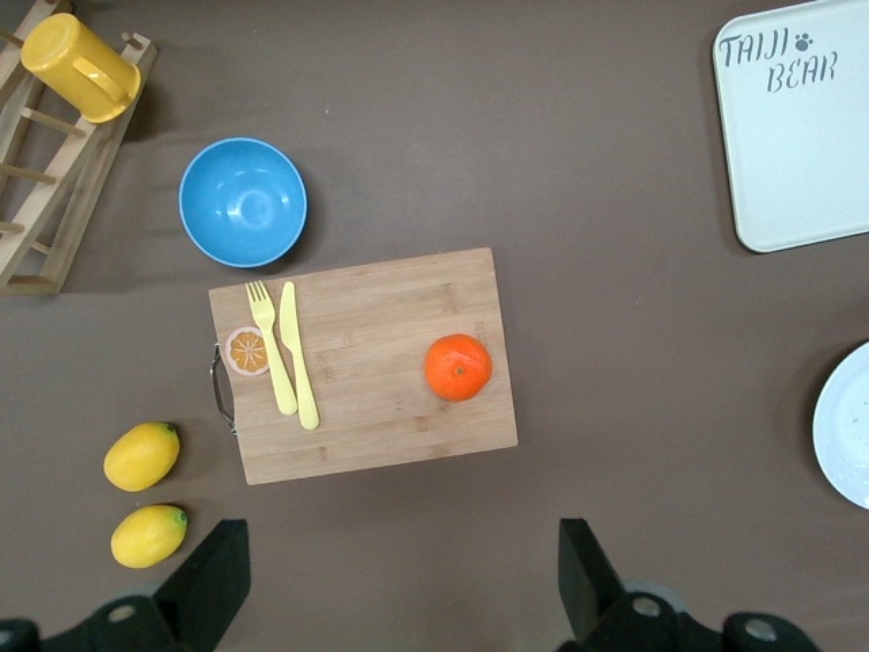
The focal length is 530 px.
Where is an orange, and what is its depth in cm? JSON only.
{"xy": [456, 366], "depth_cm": 55.7}
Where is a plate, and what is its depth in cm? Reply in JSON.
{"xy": [839, 428], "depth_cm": 64.3}
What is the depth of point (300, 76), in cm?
59.1
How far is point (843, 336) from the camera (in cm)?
63.6
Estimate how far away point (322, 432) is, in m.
0.622
